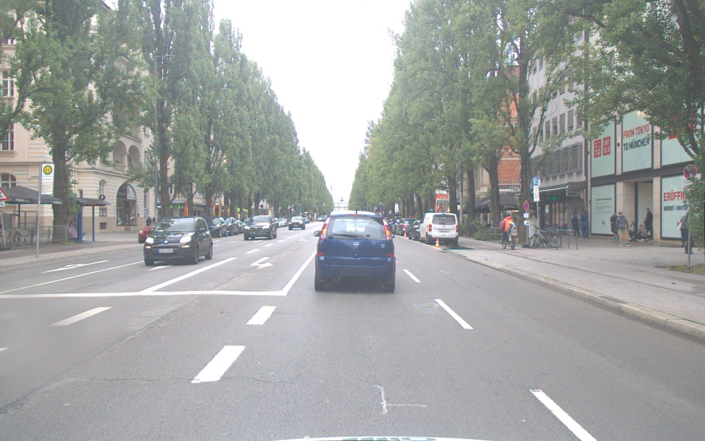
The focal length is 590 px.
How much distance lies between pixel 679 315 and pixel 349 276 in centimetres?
561

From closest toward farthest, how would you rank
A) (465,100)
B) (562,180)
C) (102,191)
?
(465,100)
(562,180)
(102,191)

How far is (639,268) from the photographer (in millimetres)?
17358

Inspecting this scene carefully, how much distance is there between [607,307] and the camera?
10939 mm

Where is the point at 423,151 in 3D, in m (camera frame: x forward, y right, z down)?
(59.12, 6.50, -6.20)

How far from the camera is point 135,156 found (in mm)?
64298

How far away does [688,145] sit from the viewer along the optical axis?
1666 cm

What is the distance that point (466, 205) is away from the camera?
159 ft

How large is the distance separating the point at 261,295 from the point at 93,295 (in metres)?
3.39

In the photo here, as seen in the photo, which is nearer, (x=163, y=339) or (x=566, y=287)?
(x=163, y=339)

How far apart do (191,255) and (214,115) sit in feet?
184

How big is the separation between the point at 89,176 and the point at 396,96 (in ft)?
115

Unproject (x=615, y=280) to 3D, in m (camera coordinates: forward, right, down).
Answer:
(14.55, 6.32, 1.49)

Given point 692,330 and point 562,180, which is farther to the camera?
point 562,180

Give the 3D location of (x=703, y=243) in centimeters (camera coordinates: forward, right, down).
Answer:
(1642, 956, 71)

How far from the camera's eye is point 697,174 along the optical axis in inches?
671

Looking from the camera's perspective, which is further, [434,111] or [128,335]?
[434,111]

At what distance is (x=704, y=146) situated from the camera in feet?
52.9

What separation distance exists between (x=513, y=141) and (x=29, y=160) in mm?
36821

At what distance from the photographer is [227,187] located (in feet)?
242

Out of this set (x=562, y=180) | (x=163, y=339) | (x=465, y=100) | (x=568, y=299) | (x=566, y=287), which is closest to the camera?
(x=163, y=339)

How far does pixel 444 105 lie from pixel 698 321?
4169cm

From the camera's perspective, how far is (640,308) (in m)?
9.99
